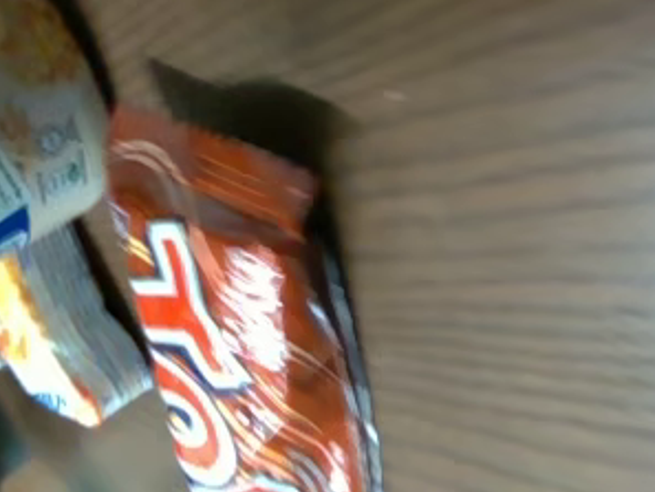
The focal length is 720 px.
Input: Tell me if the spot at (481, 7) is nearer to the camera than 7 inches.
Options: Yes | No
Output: Yes
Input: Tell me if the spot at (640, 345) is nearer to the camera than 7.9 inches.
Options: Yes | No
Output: Yes
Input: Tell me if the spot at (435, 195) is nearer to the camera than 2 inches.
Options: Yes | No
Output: No
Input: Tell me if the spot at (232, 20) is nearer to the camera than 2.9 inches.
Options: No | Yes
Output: No
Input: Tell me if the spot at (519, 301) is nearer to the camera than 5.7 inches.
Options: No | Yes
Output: Yes
